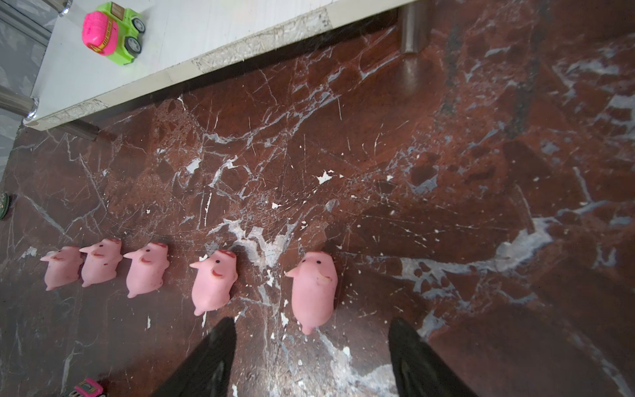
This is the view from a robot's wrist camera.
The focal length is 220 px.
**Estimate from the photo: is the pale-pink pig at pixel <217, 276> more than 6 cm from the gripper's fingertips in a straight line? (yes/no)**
yes

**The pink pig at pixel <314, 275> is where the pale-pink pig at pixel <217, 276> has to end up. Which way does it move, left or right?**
right

